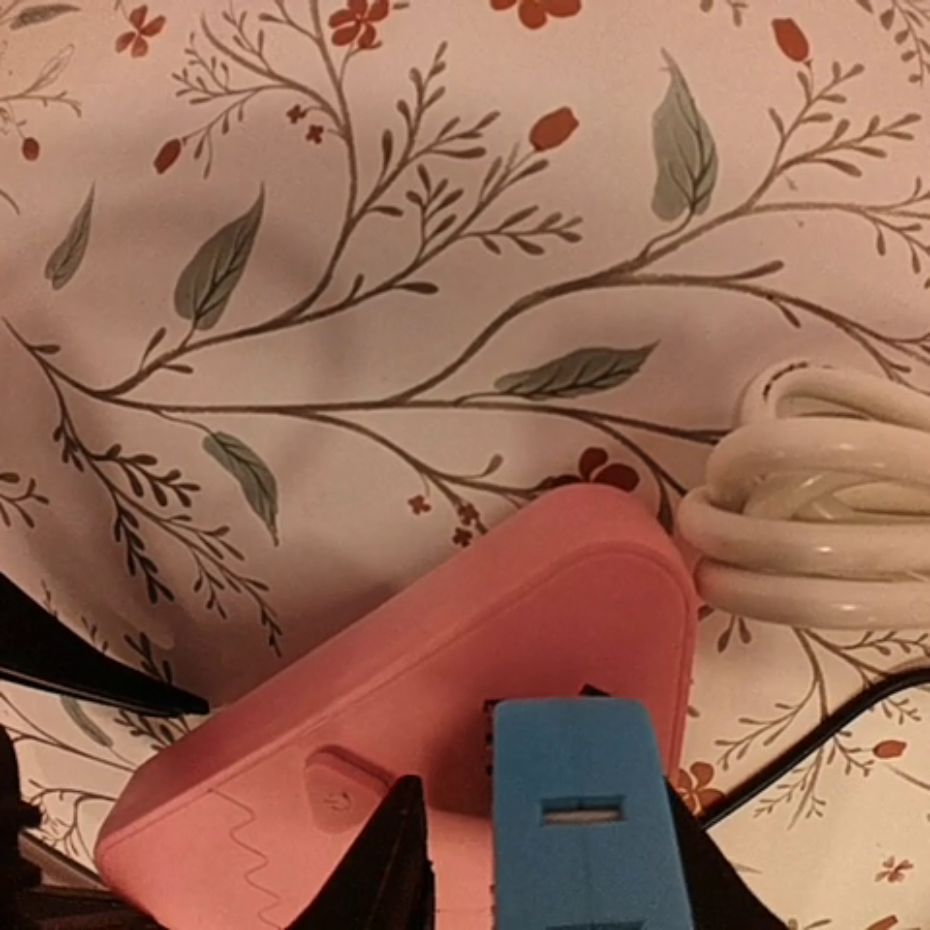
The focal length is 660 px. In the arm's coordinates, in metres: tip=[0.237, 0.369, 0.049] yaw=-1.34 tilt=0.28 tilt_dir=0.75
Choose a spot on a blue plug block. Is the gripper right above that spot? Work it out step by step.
Blue plug block: pixel (588, 857)
Going straight down, the gripper lands at: (553, 681)
Gap right in the picture ≈ 0.011 m
Gap up in the picture ≈ 0.016 m (as if seen from straight overhead; perspective puts the point's pixel below the landing spot)
Picture right, in the arm's axes = (cos(yaw), sin(yaw)) = (cos(-1.34), sin(-1.34)) = (0.229, -0.973)
Picture up, in the arm's axes = (-sin(yaw), cos(yaw)) = (0.973, 0.229)
Move = gap right · picture right + gap up · picture up = 0.011 · (0.229, -0.973) + 0.016 · (0.973, 0.229) = (0.018, -0.007) m
Target = tip + move = (0.237, 0.369) + (0.018, -0.007) = (0.255, 0.362) m
Length of the move = √(0.018² + (-0.007)²) = 0.019 m
Lined up (within 0.02 m)? 0.019 < 0.02, so yes
